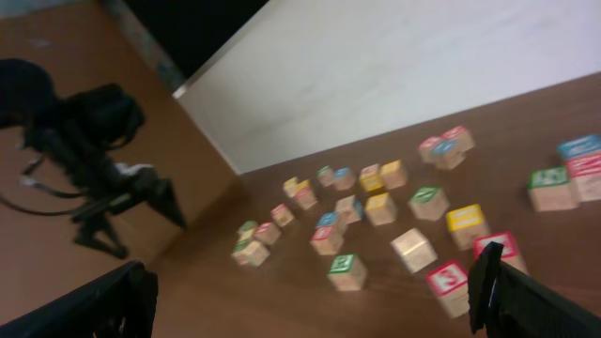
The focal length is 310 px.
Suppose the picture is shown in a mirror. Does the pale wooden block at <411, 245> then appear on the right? no
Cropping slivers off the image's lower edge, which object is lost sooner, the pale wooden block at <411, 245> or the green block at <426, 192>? the pale wooden block
